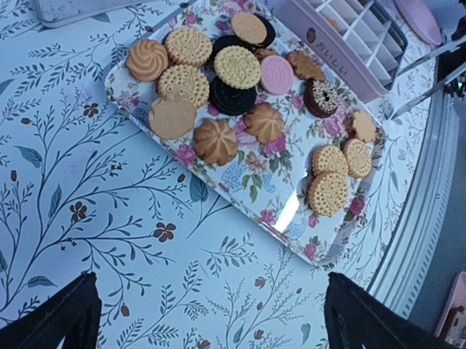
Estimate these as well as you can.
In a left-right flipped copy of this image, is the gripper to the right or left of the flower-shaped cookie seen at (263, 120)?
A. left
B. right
B.
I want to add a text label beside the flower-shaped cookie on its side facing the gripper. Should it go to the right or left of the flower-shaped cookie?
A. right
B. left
B.
